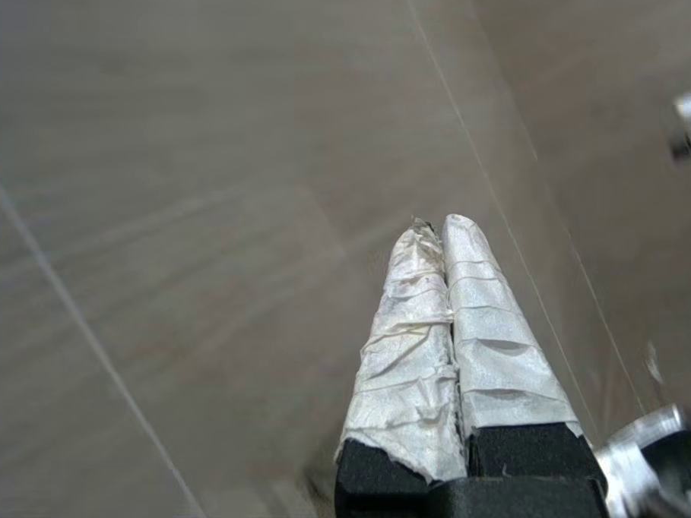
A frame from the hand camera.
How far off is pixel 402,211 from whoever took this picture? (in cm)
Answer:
~52 cm.
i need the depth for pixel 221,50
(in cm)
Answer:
~38 cm.
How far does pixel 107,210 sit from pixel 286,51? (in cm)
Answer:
~25 cm.
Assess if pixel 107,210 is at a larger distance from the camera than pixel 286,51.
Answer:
No.
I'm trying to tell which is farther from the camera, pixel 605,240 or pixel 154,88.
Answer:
Pixel 605,240.
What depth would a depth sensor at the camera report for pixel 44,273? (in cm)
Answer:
~24 cm.
